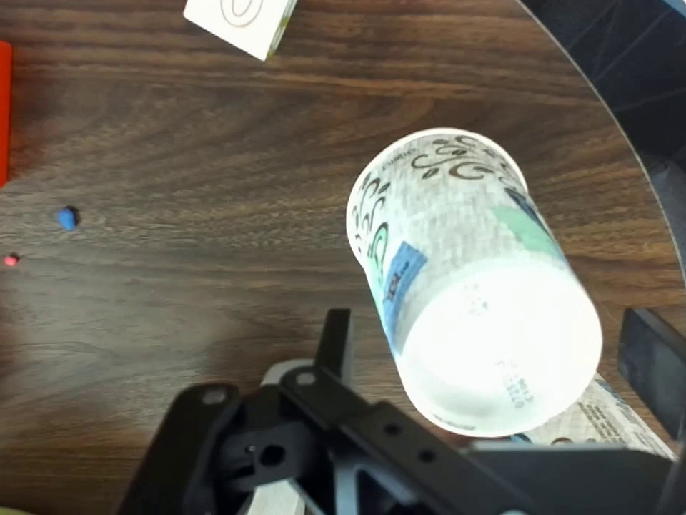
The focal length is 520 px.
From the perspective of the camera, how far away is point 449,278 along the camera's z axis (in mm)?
141

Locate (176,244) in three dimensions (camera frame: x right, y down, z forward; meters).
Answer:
(-0.078, -0.006, 0.258)

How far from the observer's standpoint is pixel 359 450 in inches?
3.50

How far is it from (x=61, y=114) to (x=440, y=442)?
219mm

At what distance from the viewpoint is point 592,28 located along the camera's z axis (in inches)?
46.21

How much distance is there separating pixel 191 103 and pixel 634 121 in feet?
4.39

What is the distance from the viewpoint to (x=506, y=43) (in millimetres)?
218

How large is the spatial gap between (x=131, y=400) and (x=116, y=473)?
57 mm

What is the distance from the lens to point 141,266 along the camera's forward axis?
10.37 inches

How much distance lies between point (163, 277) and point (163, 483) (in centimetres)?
18.9

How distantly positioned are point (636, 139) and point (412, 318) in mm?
1392

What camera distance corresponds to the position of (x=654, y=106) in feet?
4.09

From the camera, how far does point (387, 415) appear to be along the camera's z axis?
95 millimetres

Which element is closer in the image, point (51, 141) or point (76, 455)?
point (51, 141)

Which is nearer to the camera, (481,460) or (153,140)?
(481,460)

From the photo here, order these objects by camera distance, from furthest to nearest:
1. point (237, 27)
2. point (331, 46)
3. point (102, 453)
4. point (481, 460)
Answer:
point (102, 453)
point (331, 46)
point (237, 27)
point (481, 460)

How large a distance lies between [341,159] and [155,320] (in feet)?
0.41

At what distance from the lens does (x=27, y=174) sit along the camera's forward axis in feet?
0.81

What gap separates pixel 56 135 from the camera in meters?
0.24

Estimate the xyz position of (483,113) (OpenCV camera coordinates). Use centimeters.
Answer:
(6.3, -6.5, 23.1)

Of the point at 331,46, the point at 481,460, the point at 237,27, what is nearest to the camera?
the point at 481,460

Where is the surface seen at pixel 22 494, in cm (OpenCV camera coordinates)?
(-18.6, 13.9, 32.5)

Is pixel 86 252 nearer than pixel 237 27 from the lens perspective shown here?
No
